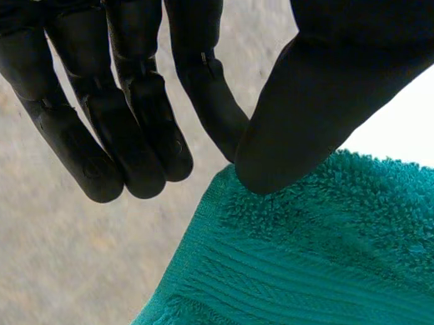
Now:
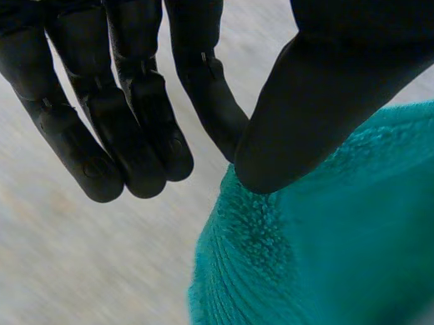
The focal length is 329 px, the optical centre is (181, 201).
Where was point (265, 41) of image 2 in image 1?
out of view
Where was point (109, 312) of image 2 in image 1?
[69, 216]
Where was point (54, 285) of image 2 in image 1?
[6, 191]
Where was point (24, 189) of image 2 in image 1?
out of view
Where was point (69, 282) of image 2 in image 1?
[22, 188]
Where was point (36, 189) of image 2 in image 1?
out of view
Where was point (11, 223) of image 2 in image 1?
out of view
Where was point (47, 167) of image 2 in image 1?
out of view
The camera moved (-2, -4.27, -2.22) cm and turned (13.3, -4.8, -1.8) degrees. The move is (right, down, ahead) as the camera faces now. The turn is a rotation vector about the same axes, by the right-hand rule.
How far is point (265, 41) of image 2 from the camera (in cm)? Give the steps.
Same point in image 1: out of view, so can't triangulate
Depth ≈ 62.3 cm
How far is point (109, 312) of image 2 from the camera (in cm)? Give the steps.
Same point in image 1: (69, 216)
Lens distortion: small
Without the rotation = (69, 216) rotated by (-13.3, 4.8, 1.8) degrees = (94, 290)
Parallax in y = 290 - 312 = -22 px
Pixels from centre = 290 - 201 = 89 px
Depth = (focal length * move down - pixels from centre * move ahead) / parallax = (329 * (-4.27) - 89 * (-2.22)) / (-22) = (-1404.83 - (-197.58)) / (-22) = -1207.25 / (-22) = 54.9 cm
